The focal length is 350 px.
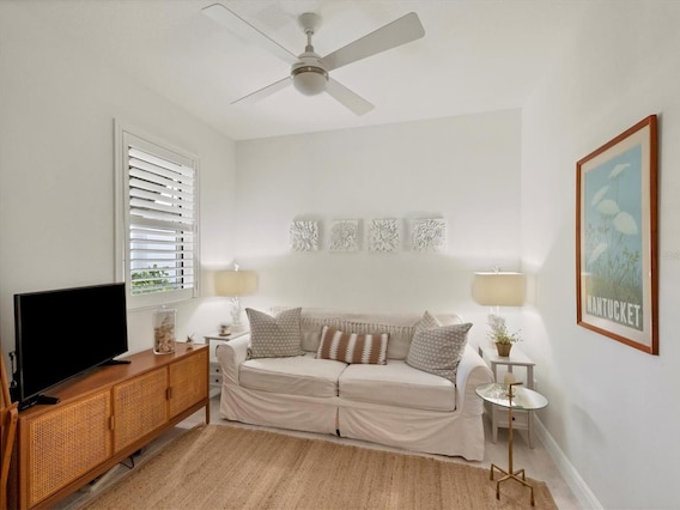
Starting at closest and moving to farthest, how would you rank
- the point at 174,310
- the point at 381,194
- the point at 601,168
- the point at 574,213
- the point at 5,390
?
1. the point at 5,390
2. the point at 601,168
3. the point at 574,213
4. the point at 174,310
5. the point at 381,194

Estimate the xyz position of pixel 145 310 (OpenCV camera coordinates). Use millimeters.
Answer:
(-1622, 463, 2809)

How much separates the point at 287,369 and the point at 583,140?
2542mm

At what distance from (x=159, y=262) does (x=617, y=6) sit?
3.41 meters

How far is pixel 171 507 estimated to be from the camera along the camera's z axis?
74.2 inches

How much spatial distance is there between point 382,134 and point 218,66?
5.89 feet

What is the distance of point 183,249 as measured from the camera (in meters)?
3.31

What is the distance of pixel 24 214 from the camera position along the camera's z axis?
6.34 ft

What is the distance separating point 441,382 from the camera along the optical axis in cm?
257

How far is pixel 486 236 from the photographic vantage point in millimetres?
3447

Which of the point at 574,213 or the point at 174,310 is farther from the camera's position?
the point at 174,310

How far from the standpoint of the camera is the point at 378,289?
367cm

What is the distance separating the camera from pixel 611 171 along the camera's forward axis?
5.81 ft

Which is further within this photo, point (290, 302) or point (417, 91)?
point (290, 302)

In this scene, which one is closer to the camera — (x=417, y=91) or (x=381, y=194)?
(x=417, y=91)

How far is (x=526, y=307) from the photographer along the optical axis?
3.23m

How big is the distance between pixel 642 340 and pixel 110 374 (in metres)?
2.82

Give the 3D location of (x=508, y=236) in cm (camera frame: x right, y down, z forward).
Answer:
(160, -18, 340)

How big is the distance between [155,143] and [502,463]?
3616 mm

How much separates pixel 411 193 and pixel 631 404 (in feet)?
8.07

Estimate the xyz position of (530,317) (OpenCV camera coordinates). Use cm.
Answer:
(166, 55, 312)

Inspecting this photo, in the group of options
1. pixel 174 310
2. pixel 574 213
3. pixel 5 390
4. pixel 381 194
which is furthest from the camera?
pixel 381 194

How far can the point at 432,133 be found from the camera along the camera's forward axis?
3563 mm
